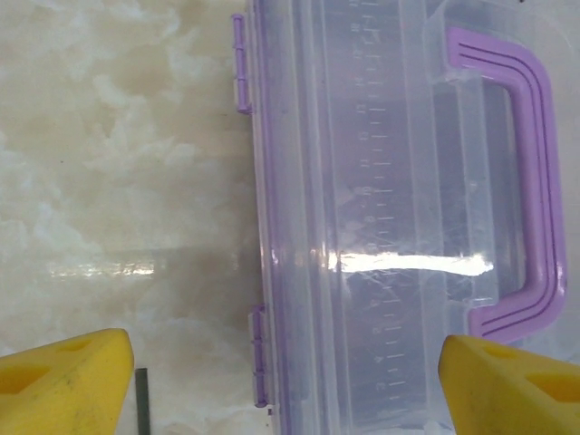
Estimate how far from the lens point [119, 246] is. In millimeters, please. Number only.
228
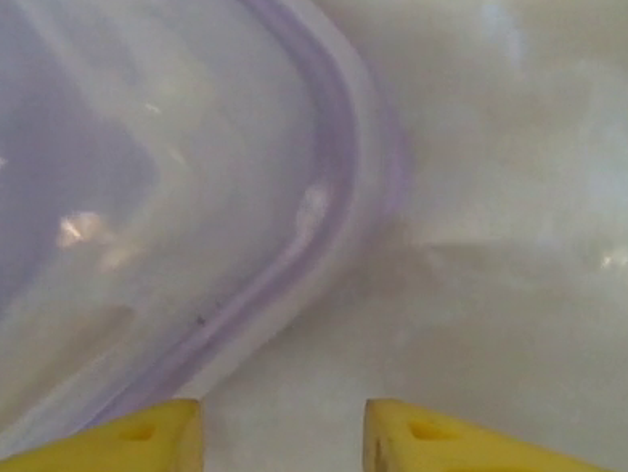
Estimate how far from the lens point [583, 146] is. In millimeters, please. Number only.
145
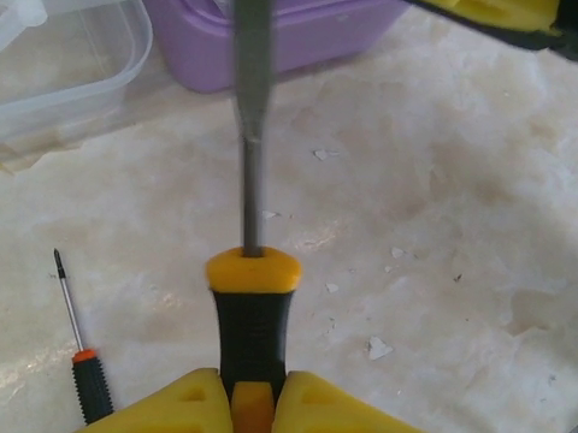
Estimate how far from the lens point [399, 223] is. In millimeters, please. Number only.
290
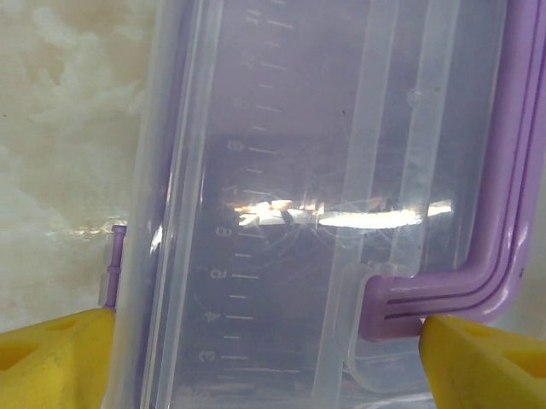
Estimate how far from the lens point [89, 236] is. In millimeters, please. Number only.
191
